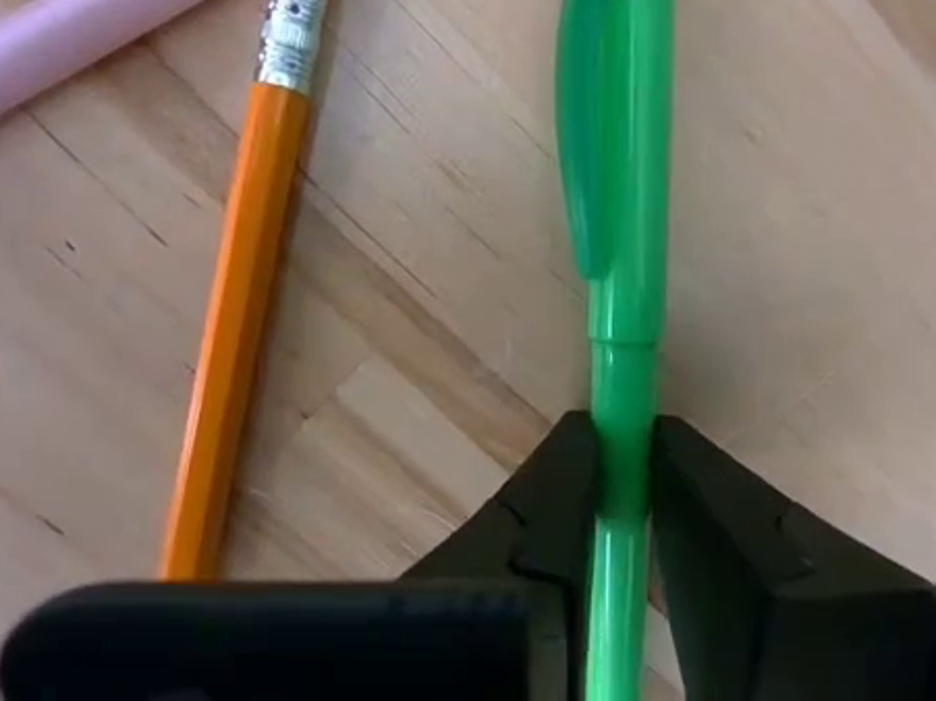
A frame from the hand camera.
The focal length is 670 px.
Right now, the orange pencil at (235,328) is 0.062 meters from the gripper tips.
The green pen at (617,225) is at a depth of 0.088 meters.
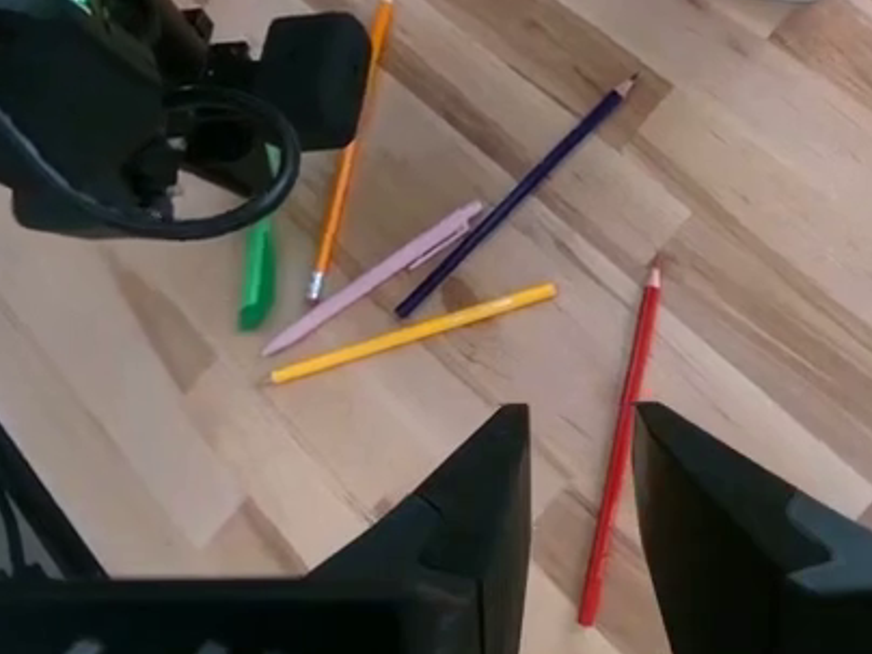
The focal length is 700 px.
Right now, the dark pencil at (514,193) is 0.261 meters from the gripper tips.
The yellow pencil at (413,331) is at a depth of 0.361 meters.
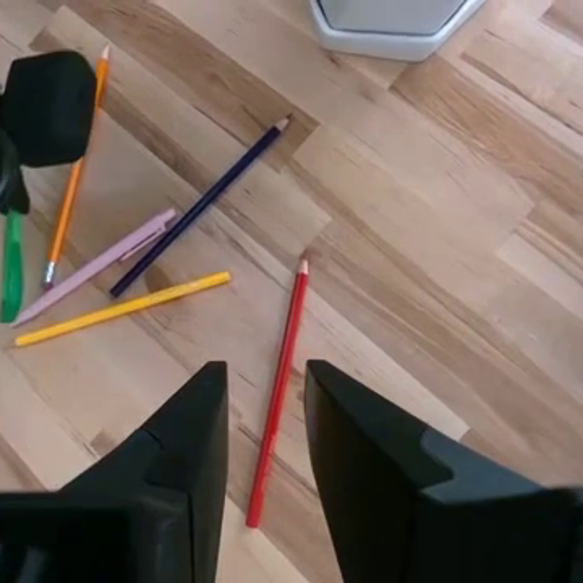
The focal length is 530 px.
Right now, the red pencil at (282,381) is 0.225 meters from the gripper tips.
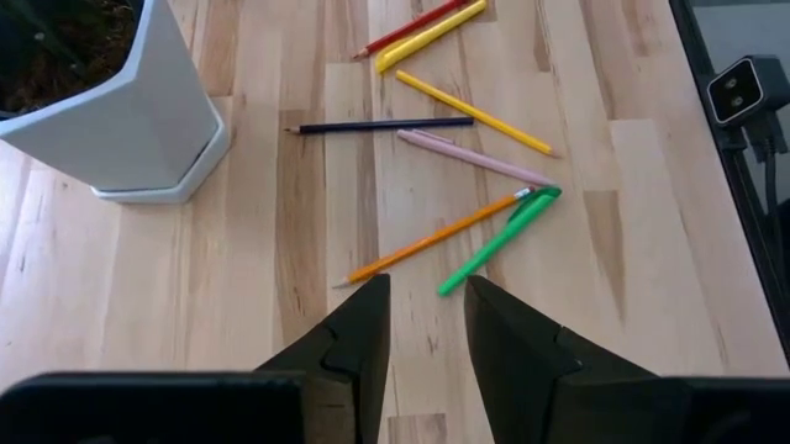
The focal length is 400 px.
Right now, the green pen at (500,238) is 0.241 meters from the gripper tips.
